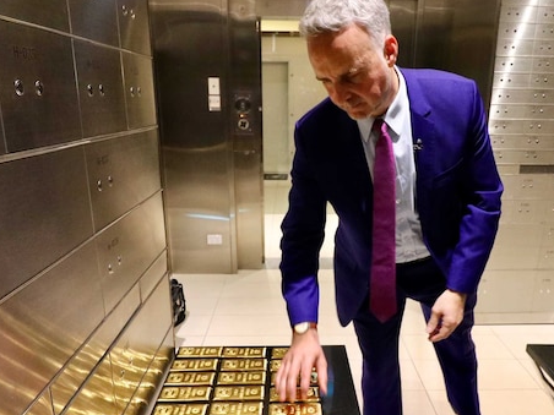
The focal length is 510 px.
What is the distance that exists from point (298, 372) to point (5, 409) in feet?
2.31

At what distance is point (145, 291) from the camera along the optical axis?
232 centimetres

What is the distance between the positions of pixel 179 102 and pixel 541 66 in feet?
8.67

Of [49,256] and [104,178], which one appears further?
[104,178]

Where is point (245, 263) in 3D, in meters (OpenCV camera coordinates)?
(-0.27, 0.52, 4.59)

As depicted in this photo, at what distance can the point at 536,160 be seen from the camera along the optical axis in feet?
10.3

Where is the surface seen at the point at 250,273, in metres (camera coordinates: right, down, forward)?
(-0.22, 0.59, 4.48)

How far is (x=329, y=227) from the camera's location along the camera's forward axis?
20.6 ft

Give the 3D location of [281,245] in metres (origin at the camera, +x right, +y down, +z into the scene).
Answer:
(0.02, 0.12, 1.56)

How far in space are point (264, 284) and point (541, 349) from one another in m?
2.91

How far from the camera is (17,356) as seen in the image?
129 centimetres

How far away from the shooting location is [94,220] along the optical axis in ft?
5.84

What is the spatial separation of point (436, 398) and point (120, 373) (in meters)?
1.56

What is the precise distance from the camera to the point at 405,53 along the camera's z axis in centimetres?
417

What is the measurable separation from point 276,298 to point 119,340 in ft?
6.54

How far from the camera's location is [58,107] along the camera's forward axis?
5.02ft

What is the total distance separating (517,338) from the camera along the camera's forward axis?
3.19 m

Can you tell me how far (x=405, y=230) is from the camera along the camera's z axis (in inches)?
63.6

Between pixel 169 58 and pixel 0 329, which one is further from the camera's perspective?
pixel 169 58

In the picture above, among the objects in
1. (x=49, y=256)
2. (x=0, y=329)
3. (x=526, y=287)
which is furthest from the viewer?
(x=526, y=287)

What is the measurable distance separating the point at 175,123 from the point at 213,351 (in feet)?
9.51

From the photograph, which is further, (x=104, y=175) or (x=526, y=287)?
(x=526, y=287)

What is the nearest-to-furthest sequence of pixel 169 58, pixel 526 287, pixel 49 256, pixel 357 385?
pixel 49 256
pixel 357 385
pixel 526 287
pixel 169 58
